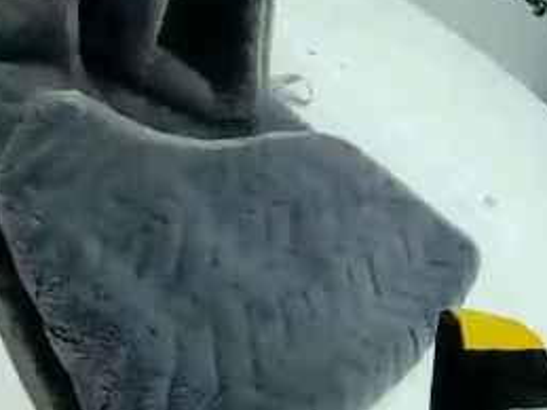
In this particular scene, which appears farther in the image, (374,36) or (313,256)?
(374,36)

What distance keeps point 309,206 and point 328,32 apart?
33.1 cm

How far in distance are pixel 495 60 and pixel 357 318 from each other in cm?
253.7

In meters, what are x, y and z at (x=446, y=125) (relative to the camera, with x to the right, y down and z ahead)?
(0.190, -0.076, 0.456)

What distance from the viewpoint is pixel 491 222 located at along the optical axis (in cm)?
35.0

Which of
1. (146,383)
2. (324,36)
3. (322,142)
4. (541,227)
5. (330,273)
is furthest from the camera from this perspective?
(324,36)

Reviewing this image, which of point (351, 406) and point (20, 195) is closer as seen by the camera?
point (20, 195)

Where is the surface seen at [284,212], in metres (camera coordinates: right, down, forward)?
(0.006, 0.004, 0.245)

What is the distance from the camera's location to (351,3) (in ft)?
2.24

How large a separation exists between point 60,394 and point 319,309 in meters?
0.12

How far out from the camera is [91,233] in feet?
0.48

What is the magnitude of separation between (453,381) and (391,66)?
1.602 feet

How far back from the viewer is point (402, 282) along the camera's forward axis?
0.24 meters

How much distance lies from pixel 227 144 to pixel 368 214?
9.6cm

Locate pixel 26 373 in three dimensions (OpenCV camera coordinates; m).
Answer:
(-0.083, 0.066, 0.137)

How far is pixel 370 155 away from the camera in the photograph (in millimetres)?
342

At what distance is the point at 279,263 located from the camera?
213 millimetres

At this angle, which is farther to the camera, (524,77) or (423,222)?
(524,77)

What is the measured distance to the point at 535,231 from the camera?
1.231ft

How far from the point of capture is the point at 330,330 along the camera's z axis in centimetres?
19.3

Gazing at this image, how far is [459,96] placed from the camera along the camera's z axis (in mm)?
553

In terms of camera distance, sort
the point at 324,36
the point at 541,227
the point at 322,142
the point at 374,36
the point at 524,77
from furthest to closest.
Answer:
the point at 524,77, the point at 374,36, the point at 324,36, the point at 541,227, the point at 322,142

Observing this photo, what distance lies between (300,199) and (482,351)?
0.17m
